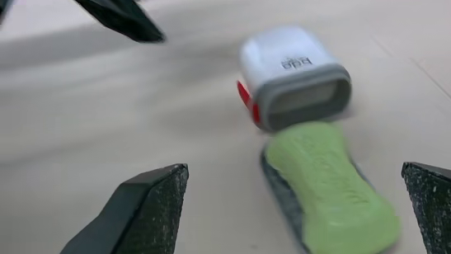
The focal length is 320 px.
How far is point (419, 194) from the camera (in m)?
0.09
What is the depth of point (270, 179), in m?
0.20
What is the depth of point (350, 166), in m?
0.18
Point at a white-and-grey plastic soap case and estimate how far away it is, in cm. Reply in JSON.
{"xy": [298, 83], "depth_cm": 20.7}
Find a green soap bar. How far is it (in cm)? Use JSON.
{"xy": [350, 223], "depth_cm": 15.3}
